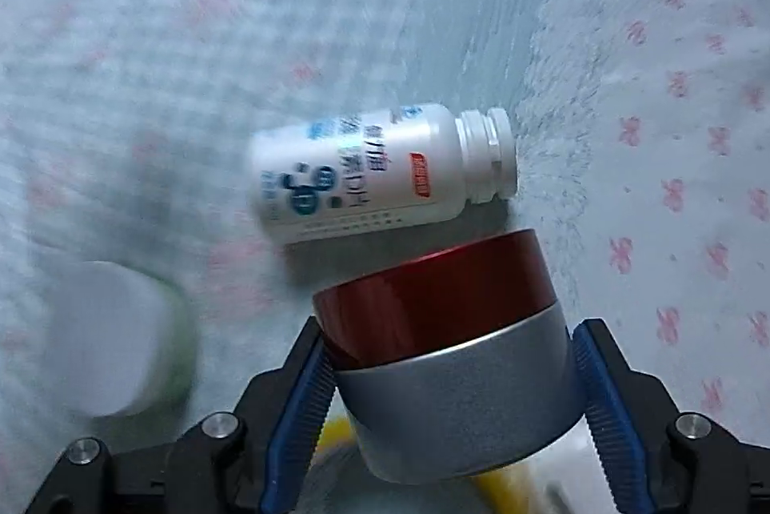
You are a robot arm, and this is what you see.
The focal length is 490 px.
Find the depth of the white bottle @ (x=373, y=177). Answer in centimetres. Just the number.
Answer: 18.0
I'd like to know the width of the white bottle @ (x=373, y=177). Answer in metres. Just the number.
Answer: 0.046
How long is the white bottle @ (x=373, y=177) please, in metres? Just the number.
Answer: 0.101
